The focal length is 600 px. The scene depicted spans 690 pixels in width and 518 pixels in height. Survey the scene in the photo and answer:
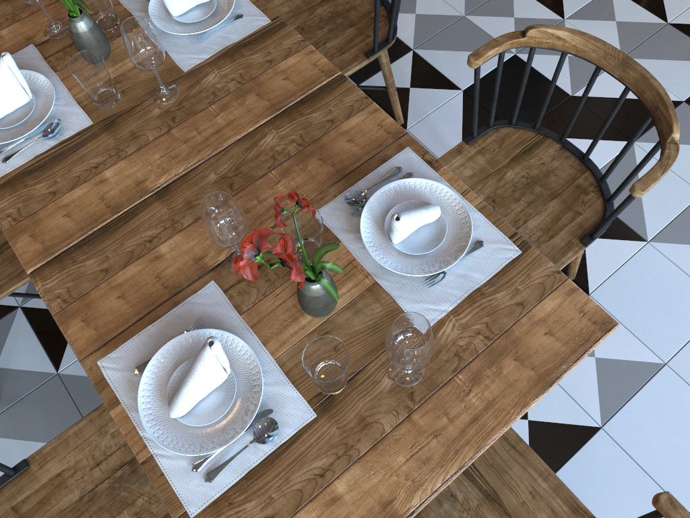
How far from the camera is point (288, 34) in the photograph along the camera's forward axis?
1549 millimetres

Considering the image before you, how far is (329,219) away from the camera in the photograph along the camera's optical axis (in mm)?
1279

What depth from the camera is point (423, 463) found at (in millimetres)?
1038

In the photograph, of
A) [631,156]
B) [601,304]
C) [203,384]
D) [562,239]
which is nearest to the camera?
[203,384]

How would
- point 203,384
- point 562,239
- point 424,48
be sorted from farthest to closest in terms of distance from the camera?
point 424,48, point 562,239, point 203,384

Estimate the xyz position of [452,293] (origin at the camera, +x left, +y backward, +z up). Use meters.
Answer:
(-0.21, -1.18, -0.12)

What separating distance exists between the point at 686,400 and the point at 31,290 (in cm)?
217

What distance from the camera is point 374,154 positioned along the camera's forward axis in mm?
1354

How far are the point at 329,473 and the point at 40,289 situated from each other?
2.31ft

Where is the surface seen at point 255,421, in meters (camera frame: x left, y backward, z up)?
(0.16, -1.08, -0.34)

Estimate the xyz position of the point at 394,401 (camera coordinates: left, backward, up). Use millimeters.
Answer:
(-91, -1091, -307)

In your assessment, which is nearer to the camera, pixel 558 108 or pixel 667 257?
pixel 667 257

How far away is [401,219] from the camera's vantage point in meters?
1.12

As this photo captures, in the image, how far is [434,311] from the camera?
3.83 ft

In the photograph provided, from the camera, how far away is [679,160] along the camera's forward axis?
2.21m

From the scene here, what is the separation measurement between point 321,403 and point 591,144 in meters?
1.03

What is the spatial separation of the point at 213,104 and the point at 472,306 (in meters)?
0.78

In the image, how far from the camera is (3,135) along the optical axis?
4.69 feet

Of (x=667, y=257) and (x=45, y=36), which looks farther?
(x=667, y=257)

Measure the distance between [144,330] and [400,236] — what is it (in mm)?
539

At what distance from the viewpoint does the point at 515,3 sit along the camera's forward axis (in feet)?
8.65

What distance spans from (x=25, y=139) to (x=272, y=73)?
61 cm

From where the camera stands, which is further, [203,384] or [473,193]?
[473,193]
